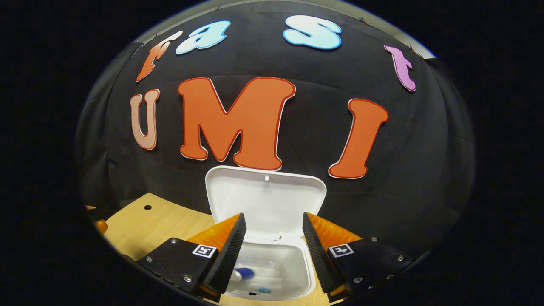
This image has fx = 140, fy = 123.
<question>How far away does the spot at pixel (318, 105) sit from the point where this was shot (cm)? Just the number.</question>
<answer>30.5</answer>
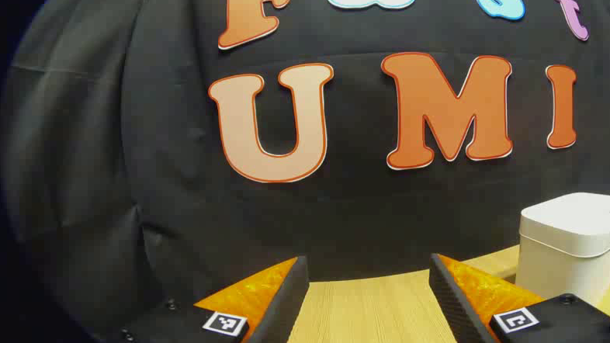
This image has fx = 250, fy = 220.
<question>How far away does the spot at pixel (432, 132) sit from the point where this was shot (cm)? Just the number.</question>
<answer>51.5</answer>
